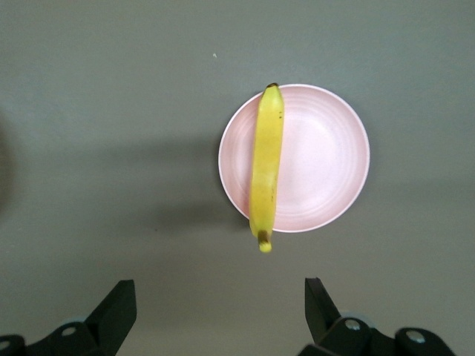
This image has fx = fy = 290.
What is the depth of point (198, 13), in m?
0.365
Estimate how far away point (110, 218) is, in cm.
43.2
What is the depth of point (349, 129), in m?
0.378
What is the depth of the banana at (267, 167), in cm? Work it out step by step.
Actual size ≈ 3.2 cm
Endpoints: (252, 166), (278, 168)
Size in the image = √((278 − 252)² + (168 − 166)²) = 26 px
Depth = focal length × actual size ÷ size in the image = 290 × 3.2 ÷ 26 = 35.7 cm
